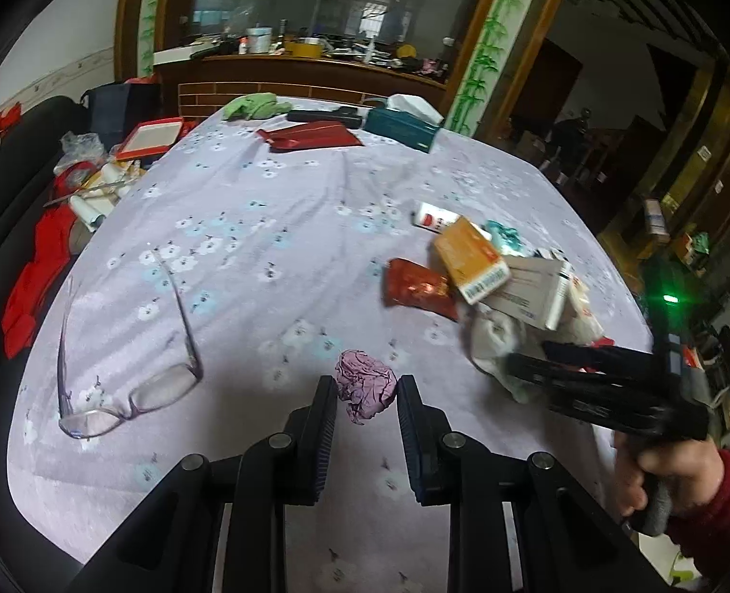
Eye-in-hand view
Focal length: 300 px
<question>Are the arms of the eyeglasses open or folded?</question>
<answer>The arms of the eyeglasses are open.</answer>
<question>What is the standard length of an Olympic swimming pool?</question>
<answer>An Olympic swimming pool is 50 metres long.</answer>
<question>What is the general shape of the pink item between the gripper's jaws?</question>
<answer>The pink item is roughly round, with an uneven, crumpled surface.</answer>
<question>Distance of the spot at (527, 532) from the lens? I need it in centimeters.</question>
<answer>4.4</answer>
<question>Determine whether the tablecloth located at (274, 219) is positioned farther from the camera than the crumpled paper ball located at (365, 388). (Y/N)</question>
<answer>Y</answer>
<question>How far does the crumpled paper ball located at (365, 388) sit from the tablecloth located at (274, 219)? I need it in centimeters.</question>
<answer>24.3</answer>
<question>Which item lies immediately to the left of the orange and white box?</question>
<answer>A shiny red packet</answer>
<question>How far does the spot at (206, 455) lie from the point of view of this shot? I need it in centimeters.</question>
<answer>15.3</answer>
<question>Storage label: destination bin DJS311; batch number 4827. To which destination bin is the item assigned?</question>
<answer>DJS311</answer>
